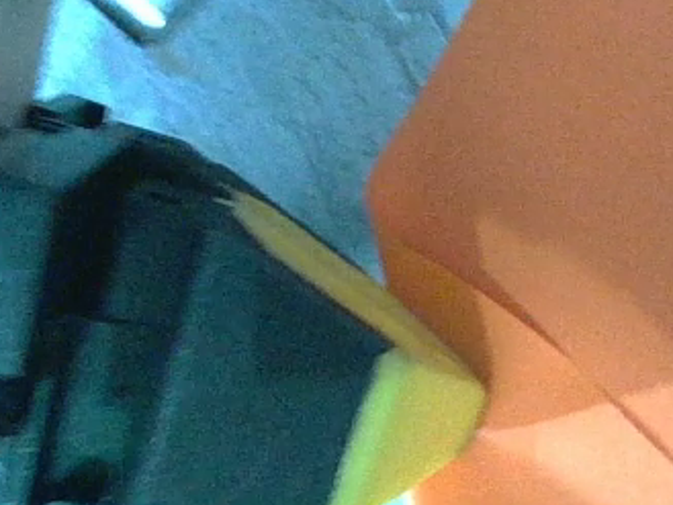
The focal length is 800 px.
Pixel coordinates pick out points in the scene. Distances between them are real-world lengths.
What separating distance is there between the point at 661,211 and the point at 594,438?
0.043 metres

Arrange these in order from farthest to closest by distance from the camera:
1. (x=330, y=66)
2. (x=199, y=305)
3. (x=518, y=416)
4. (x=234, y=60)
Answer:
(x=234, y=60) > (x=330, y=66) > (x=518, y=416) > (x=199, y=305)

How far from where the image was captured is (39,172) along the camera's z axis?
0.333 feet

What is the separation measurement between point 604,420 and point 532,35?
72 mm

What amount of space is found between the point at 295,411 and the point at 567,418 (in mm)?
53

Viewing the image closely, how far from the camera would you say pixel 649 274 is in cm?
13.5

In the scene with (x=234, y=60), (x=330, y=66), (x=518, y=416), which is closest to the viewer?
(x=518, y=416)

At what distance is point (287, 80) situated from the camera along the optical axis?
0.195 meters

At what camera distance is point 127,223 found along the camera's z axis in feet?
0.404

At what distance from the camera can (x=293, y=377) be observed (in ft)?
0.413

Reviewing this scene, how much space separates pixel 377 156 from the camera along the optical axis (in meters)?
0.176

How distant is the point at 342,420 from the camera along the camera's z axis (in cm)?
12.9

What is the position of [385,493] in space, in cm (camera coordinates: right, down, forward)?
(0.9, 4.3, 14.0)

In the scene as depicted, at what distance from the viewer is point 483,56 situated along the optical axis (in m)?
0.157

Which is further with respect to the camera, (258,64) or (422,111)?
(258,64)

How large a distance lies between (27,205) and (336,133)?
0.099 metres

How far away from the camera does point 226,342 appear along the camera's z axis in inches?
4.85

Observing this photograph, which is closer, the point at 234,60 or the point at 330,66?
the point at 330,66

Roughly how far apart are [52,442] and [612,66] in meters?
0.115

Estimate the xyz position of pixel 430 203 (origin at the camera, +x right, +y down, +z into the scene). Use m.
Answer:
(0.020, -0.010, 0.167)

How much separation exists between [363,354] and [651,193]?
0.186ft

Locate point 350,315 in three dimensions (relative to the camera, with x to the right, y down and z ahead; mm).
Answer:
(2, 10, 127)

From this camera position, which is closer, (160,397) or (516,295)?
(160,397)
